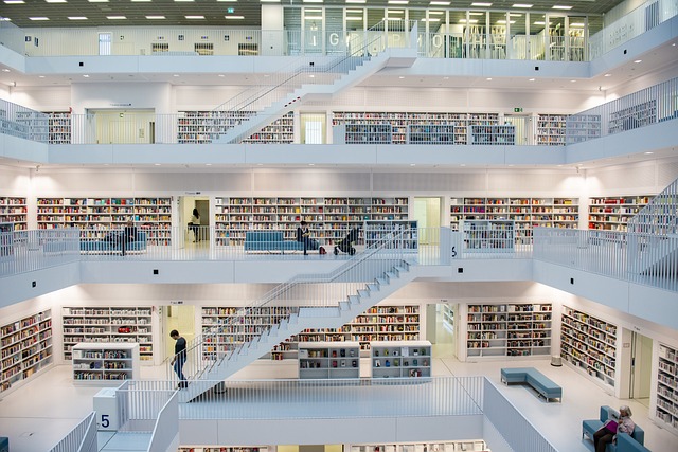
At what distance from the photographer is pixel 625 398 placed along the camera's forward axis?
1092 cm

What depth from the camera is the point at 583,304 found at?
12531mm

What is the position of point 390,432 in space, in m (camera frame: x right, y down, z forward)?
(0.99, 3.97, 9.69)

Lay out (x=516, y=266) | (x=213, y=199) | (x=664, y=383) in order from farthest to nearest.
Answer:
(x=213, y=199)
(x=516, y=266)
(x=664, y=383)

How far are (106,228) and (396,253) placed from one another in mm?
8556

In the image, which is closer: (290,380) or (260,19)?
(290,380)

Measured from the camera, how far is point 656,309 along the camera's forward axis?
7430mm

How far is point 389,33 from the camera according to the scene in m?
14.4

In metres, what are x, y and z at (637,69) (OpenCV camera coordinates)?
(7.68, -4.04, 12.98)

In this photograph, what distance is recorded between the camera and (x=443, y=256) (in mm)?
11062

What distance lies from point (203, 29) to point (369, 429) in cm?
1371

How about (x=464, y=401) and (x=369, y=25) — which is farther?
(x=369, y=25)

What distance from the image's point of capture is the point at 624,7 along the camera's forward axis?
14680 millimetres

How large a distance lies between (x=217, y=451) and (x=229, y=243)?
5.81 metres

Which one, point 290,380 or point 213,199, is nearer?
point 290,380

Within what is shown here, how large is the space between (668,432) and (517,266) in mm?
4199

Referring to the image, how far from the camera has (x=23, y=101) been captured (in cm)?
1486

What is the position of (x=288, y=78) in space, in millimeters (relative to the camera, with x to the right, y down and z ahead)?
(-1411, -4128, 14133)

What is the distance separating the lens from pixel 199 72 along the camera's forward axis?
1381 centimetres

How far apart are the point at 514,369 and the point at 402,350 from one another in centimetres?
264

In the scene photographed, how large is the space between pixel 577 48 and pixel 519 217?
17.0 ft

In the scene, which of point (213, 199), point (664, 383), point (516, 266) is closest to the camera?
point (664, 383)

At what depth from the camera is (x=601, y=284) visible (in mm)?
8984
